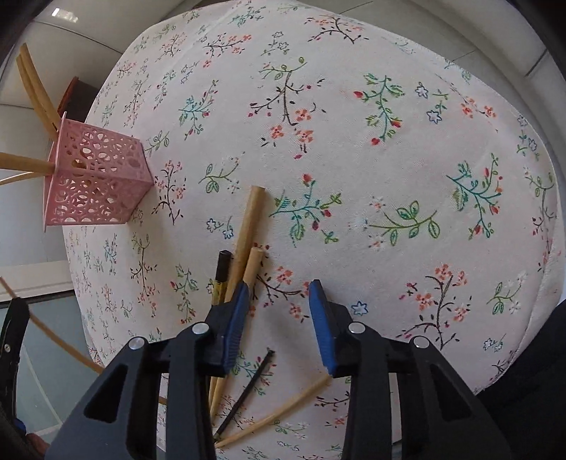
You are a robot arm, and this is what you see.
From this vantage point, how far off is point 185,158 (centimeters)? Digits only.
16.1

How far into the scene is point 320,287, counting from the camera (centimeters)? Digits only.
11.4

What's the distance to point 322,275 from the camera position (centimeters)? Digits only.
12.6

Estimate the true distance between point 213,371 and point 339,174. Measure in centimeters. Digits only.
11.6

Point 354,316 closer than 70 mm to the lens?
No.

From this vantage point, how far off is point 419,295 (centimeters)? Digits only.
10.5

